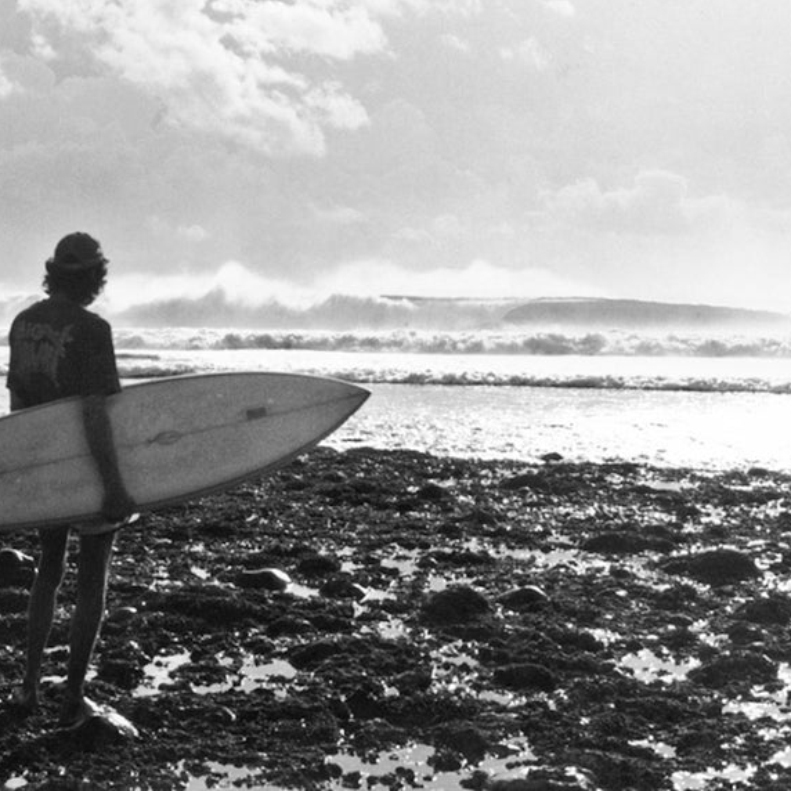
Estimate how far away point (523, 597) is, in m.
6.18
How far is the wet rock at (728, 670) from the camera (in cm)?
505.1
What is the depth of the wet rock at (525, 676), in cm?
491.0
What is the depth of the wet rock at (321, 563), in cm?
701.6
